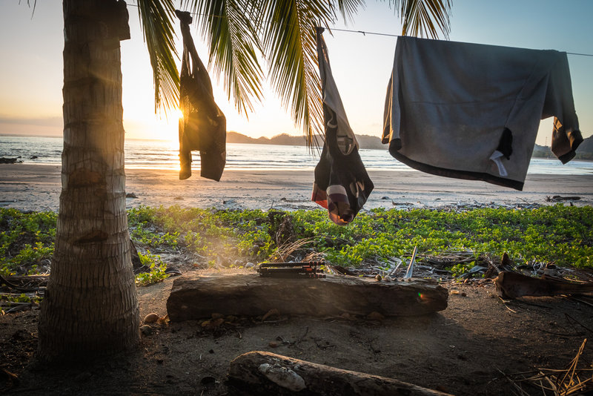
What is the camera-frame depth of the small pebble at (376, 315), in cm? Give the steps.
Opposite edges: (367, 316), (385, 317)
Actual size parallel to the image plane ~ 16.2 cm
Size in pixels = sqrt((385 - 367)**2 + (317 - 316)**2) = 18 px
Focal length ~ 340 px
Depth = focal length * actual size / size in pixels = 340 * 16.2 / 18 = 306.0 cm
